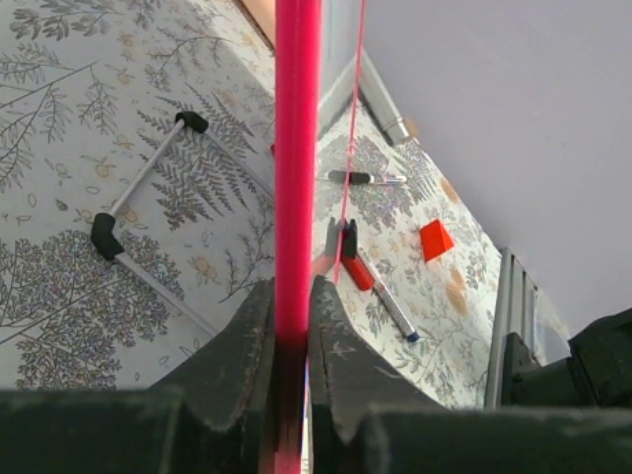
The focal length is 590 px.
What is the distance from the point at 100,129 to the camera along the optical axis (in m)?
0.344

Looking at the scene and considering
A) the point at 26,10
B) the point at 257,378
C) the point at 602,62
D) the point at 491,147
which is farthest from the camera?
the point at 491,147

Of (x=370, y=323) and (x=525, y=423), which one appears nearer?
(x=525, y=423)

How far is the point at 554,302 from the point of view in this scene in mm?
893

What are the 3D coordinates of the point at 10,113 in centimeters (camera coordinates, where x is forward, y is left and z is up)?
(29.8, 15.8, 6.4)

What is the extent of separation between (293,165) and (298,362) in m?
0.039

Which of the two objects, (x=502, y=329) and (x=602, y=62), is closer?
(x=502, y=329)

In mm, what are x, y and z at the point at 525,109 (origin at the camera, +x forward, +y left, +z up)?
(788, -278, 170)

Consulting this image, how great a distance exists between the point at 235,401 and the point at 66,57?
0.336 meters

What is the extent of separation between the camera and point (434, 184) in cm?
77.3

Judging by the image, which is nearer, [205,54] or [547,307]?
[205,54]

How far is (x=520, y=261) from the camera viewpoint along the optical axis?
88.1cm

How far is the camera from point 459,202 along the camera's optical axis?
0.815 meters

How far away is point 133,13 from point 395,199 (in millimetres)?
328

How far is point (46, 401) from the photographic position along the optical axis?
0.035 metres

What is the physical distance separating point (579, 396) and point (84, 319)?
1.497 feet

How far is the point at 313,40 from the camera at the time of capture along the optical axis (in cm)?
7.8

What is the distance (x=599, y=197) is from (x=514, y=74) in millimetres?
204

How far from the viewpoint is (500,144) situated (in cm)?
81.7

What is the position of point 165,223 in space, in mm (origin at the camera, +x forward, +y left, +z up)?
(347, 89, 8)

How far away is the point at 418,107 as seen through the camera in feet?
2.715

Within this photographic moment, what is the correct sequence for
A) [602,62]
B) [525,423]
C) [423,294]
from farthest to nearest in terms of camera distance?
1. [602,62]
2. [423,294]
3. [525,423]

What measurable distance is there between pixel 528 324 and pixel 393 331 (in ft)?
1.125
